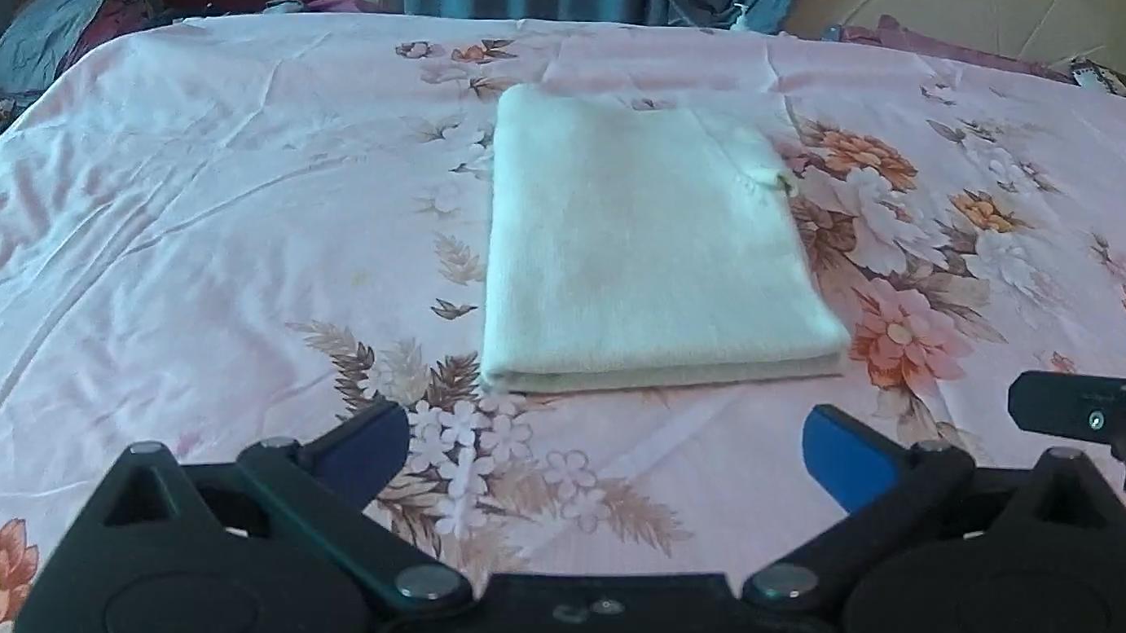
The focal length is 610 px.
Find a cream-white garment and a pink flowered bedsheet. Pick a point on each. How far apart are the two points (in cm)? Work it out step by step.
Cream-white garment: pixel (599, 294), depth ≈ 30.3 cm
Pink flowered bedsheet: pixel (232, 231), depth ≈ 34.9 cm
Difference across the image ≈ 24.9 cm
Depth difference = 34.9 - 30.3 = 4.6 cm
Straight-line distance = sqrt(difference across the image^2 + depth difference^2) = sqrt(24.9^2 + 4.6^2) = 25.3 cm
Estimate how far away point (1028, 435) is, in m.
0.269
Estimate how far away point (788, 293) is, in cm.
31.6
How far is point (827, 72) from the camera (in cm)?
64.8
